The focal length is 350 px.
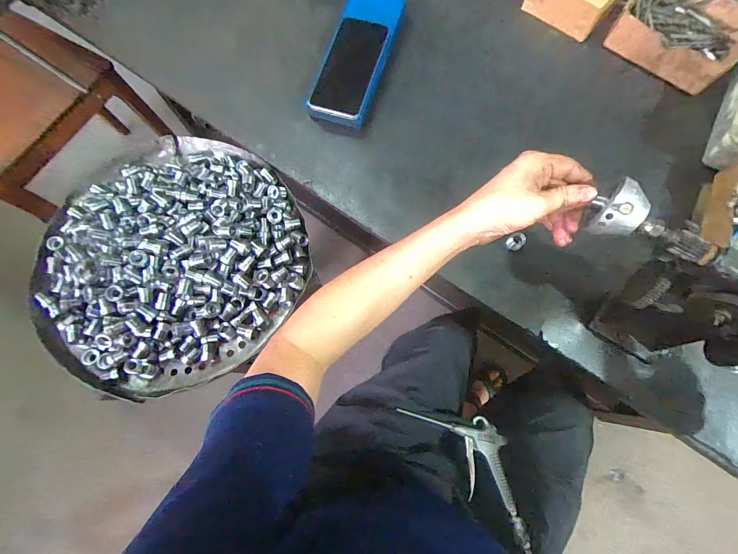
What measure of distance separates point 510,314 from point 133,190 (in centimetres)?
56.5

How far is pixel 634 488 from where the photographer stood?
91.7cm

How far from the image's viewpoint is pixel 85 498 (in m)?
0.85

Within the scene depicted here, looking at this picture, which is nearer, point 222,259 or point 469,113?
point 222,259

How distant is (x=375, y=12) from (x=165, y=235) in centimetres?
46.0

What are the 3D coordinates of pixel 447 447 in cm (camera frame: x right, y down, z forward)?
(11.8, 25.8, 52.6)

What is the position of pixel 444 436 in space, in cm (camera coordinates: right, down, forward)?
(11.5, 24.5, 53.4)

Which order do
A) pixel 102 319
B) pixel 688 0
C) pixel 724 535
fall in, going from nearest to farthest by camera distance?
pixel 102 319, pixel 688 0, pixel 724 535

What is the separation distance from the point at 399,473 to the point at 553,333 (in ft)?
0.97

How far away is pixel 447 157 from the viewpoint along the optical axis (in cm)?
50.0

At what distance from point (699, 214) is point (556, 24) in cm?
37.0

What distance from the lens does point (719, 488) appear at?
83.4cm

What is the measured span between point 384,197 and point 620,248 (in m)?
0.33

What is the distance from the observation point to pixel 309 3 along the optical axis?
0.58 metres

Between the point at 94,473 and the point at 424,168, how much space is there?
103.5cm

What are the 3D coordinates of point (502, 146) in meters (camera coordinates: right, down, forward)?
(0.200, -0.195, 0.521)

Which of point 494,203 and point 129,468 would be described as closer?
point 494,203

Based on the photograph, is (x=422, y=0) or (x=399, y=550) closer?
(x=399, y=550)

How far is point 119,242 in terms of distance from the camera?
0.47 m

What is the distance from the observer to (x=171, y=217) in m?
0.49

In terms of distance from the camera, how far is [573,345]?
439 mm

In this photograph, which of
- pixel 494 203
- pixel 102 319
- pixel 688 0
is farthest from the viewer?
pixel 688 0

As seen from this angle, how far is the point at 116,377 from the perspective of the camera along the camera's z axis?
46.3 cm
